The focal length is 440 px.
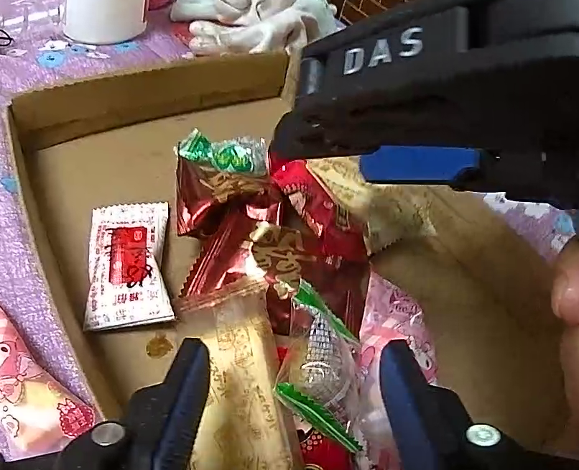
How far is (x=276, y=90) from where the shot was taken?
32.9 cm

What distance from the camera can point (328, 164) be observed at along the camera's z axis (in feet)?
0.810

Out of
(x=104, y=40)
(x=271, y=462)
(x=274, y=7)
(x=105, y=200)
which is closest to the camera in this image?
(x=271, y=462)

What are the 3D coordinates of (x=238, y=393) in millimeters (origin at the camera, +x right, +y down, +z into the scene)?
(-17, 53, 141)

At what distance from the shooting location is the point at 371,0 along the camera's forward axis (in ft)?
3.690

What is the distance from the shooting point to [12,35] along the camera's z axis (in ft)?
1.095

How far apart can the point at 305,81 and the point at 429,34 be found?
34mm

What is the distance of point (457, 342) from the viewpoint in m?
0.204

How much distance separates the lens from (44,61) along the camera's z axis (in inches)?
12.19

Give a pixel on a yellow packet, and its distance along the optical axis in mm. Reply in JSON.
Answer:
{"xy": [240, 414], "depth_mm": 136}

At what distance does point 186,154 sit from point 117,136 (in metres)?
0.052

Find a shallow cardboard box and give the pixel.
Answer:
(42,198)

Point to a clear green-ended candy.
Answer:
[322, 371]

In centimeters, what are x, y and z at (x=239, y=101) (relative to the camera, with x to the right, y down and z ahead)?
(-3.7, -9.9, 31.5)

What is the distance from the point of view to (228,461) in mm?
127

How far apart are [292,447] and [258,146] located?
0.534 ft

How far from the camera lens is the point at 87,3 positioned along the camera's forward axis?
32.7 cm

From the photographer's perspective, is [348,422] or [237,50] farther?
[237,50]

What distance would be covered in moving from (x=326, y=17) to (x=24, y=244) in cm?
36.0

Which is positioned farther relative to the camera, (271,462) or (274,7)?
(274,7)
